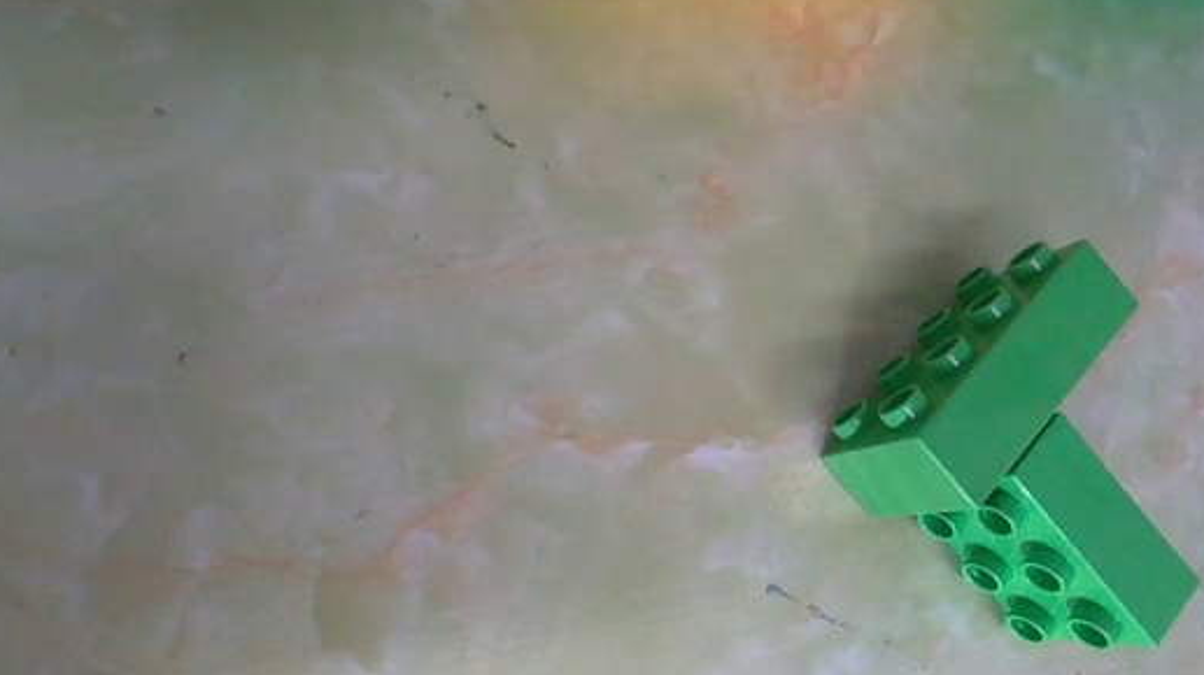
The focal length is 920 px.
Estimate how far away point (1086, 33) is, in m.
0.24
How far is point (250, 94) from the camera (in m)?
0.18
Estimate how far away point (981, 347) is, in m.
0.18
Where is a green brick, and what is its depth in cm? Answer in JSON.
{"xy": [955, 408], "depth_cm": 17.6}
